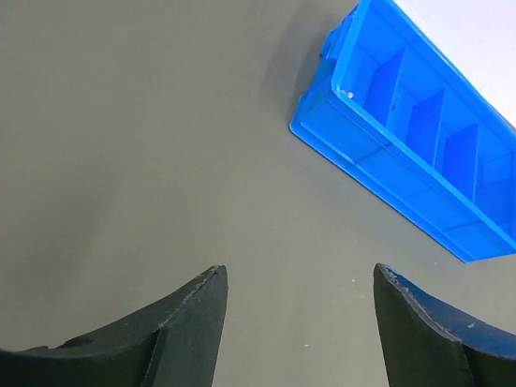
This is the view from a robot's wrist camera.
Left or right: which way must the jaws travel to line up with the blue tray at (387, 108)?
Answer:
Right, judging by the image.
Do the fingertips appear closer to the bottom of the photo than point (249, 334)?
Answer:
No.
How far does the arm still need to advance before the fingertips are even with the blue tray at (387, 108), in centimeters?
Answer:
29.3 cm more.
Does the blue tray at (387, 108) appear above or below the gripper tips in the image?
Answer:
The blue tray at (387, 108) appears above the gripper tips in the image.
